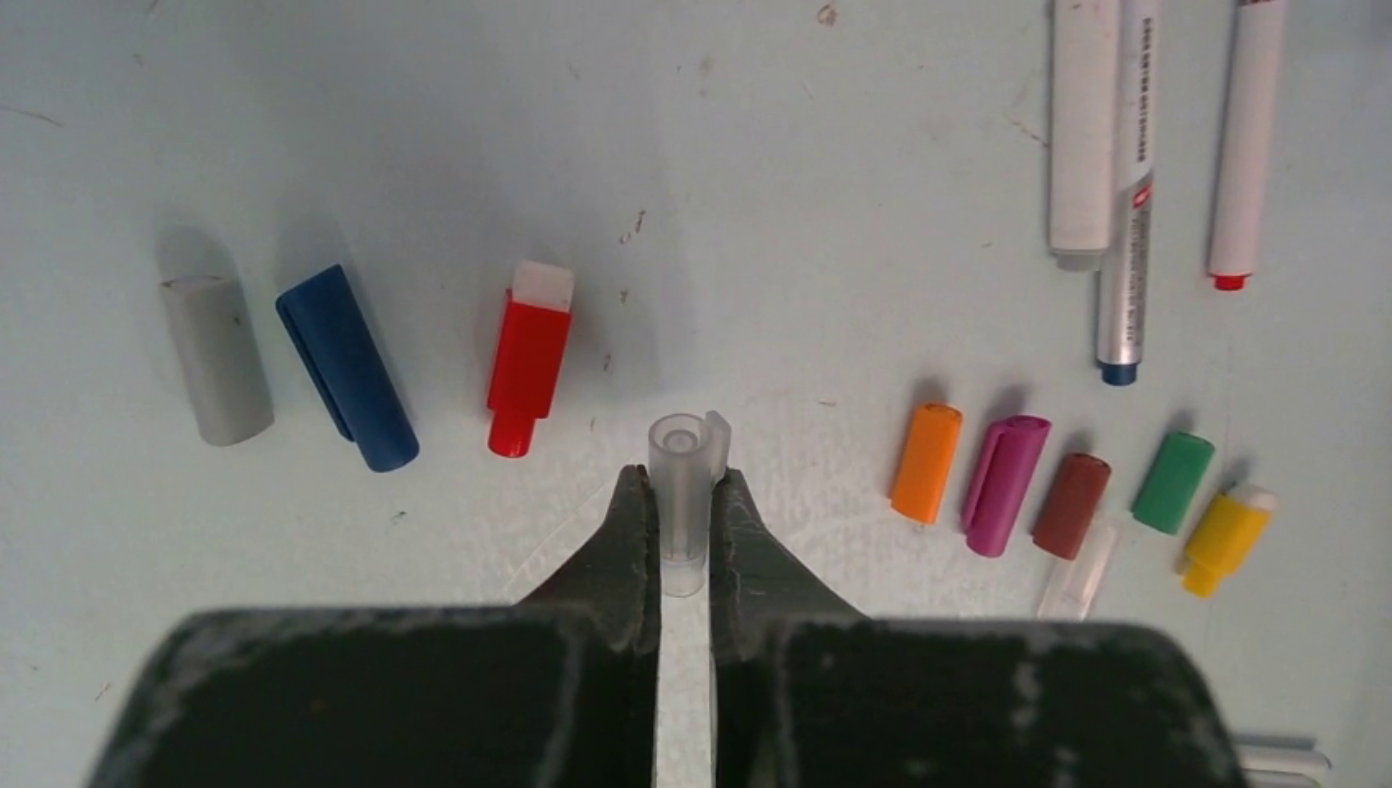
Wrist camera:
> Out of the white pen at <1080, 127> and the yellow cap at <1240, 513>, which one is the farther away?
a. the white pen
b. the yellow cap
b
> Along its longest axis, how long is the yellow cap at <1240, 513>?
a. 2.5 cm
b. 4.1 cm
b
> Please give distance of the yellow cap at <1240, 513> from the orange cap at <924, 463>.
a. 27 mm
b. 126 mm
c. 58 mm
b
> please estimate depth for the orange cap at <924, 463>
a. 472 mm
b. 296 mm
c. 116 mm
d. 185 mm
d
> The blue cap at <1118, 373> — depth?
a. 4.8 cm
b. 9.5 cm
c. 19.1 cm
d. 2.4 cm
c
